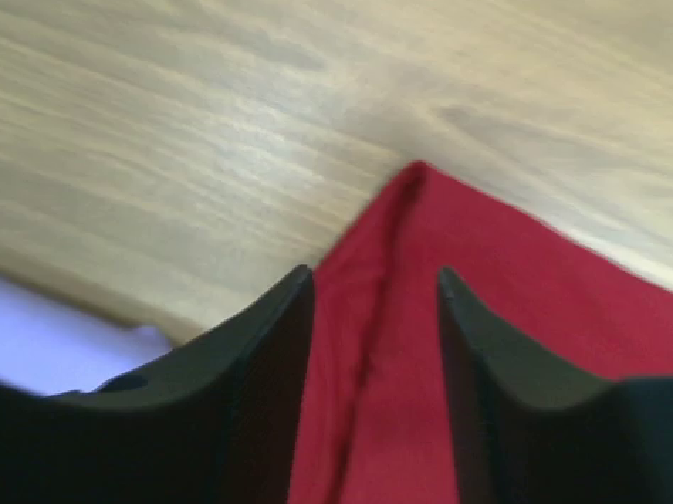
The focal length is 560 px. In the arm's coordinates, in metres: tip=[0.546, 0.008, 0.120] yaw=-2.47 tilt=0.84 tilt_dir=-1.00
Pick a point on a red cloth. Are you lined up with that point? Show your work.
Red cloth: pixel (374, 472)
Spot straight below the gripper: (359, 245)
Offset right in the image ≈ 0.005 m
Offset up in the image ≈ -0.101 m
Image right, in the arm's axes = (cos(yaw), sin(yaw)) = (cos(-2.47), sin(-2.47)) = (-0.783, -0.622)
Image up, in the arm's axes = (-sin(yaw), cos(yaw)) = (0.622, -0.783)
Move = offset right × image right + offset up × image up = 0.005 × (-0.783, -0.622) + (-0.101) × (0.622, -0.783) = (-0.067, 0.076) m
Target = tip + move = (0.546, 0.008) + (-0.067, 0.076) = (0.479, 0.084) m
Length of the move = √((-0.067)² + 0.076²) = 0.101 m
Lined up (within 0.02 m)? 0.101 ≥ 0.02, so no
